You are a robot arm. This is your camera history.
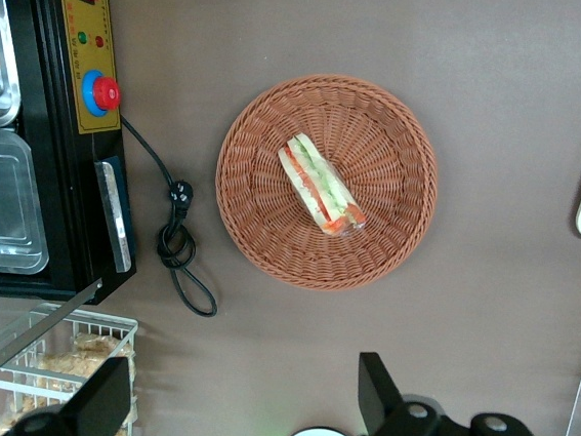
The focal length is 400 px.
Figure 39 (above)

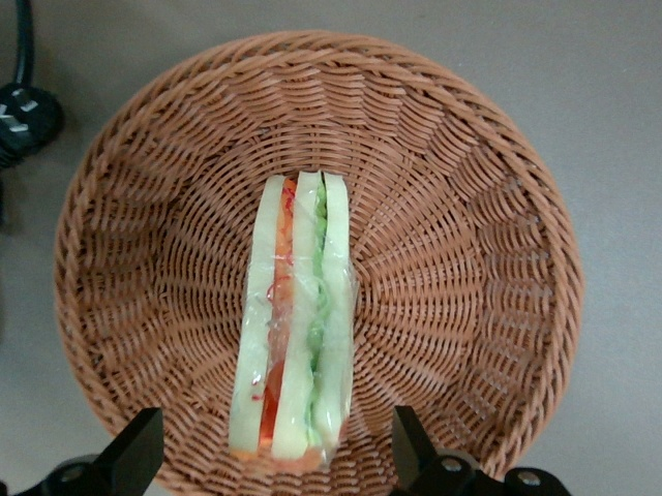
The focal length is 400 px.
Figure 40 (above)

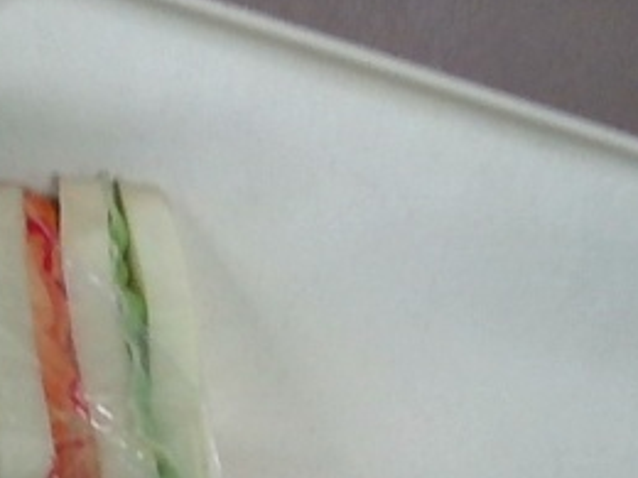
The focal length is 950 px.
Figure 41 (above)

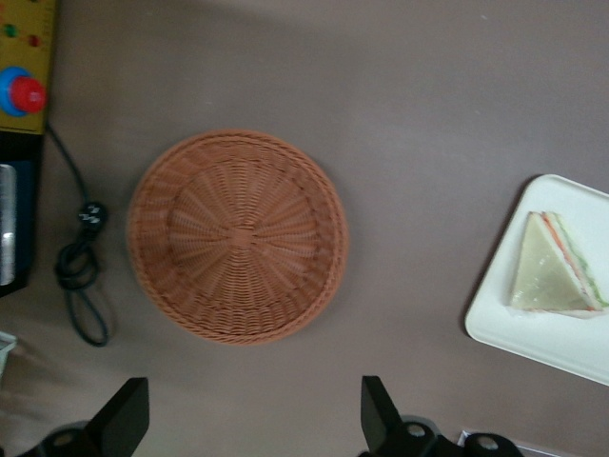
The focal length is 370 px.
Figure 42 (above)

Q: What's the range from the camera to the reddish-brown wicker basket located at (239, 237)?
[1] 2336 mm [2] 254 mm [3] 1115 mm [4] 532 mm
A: [4]
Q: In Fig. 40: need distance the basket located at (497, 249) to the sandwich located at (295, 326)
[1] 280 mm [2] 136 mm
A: [2]
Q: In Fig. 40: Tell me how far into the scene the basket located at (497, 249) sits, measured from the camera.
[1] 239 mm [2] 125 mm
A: [1]
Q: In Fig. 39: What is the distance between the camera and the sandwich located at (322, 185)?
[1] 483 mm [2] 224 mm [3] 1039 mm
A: [1]
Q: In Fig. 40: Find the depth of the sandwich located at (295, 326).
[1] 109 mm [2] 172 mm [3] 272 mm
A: [2]
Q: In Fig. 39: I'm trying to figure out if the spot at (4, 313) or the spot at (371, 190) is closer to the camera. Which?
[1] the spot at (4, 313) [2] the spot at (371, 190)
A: [2]
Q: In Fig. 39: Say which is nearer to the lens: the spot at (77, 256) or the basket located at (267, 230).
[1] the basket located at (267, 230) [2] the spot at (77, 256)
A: [2]
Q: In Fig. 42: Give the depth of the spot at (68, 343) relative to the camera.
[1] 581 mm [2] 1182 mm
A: [1]
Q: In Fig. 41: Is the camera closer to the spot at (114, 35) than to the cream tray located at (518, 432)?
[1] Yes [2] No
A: [1]
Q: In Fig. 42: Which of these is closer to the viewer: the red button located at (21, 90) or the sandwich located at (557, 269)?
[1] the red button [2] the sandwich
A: [1]
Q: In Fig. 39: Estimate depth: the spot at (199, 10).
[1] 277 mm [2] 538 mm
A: [2]
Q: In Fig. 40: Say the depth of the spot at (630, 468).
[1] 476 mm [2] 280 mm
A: [2]
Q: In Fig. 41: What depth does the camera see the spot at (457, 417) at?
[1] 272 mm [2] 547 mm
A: [1]
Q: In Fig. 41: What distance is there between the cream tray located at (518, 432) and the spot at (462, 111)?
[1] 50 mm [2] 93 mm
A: [2]
